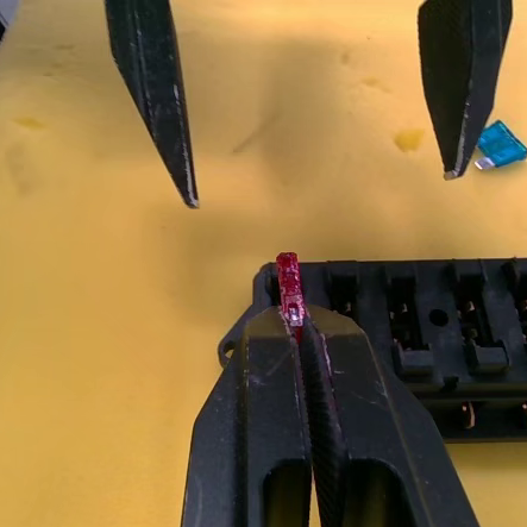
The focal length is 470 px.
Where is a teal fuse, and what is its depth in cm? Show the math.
Pixel: (500, 144)
Opposite edges: (478, 168), (514, 135)
Size in the image = √((514 − 478)² + (168 − 135)²) = 49 px
Actual size ≈ 1.8 cm
Depth = focal length × actual size / size in the image = 470 × 1.8 / 49 = 17.3 cm
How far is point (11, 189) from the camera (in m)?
0.17
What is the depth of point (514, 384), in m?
0.11
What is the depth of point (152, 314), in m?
0.14
